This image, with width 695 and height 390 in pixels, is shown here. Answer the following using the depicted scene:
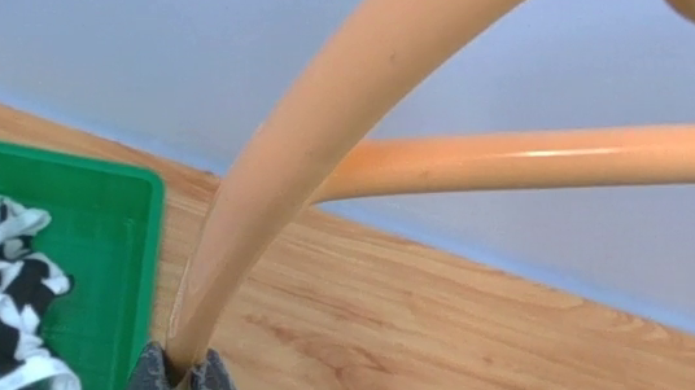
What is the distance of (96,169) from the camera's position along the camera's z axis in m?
0.66

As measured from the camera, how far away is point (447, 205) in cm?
77.7

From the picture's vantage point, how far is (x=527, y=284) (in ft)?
2.74

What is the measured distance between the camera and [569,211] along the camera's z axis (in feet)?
2.51

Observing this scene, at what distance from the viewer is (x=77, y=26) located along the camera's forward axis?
655mm

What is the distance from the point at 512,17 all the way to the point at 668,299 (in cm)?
37.3

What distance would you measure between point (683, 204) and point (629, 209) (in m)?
0.04

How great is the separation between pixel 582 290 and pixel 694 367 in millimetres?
124

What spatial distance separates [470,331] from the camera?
0.78 metres

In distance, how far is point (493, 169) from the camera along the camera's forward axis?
12.0 cm

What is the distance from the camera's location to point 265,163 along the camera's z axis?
0.317 feet

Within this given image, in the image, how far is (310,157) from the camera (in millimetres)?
92

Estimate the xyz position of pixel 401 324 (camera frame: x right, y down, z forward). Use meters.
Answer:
(0.044, 0.115, 0.757)

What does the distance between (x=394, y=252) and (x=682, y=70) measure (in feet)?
0.92

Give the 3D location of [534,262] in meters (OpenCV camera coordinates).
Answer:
(0.169, 0.065, 0.829)

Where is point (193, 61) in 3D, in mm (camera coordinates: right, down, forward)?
(-124, -106, 672)

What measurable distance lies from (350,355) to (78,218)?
260 millimetres

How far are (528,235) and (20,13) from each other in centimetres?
48.1
